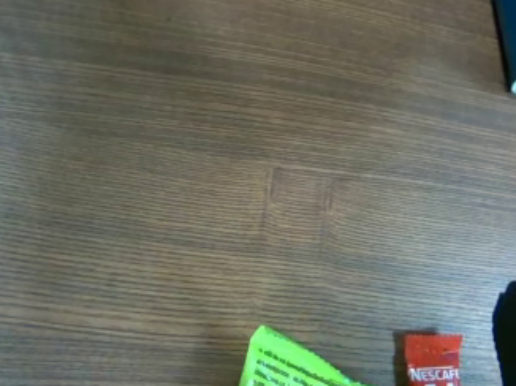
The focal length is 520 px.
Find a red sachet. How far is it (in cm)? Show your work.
Location: (432, 348)
Opposite edges: (407, 372), (458, 372)
Apparent size = 458 − 407 = 51 px
True size ≈ 3.0 cm
Distance from the camera = focal length × true size / apparent size = 520 × 3.0 / 51 = 30.6 cm
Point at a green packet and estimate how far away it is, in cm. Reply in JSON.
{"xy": [292, 382], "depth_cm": 24.6}
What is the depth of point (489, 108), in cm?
34.3
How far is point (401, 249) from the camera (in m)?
0.305
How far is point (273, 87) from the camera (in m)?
0.307
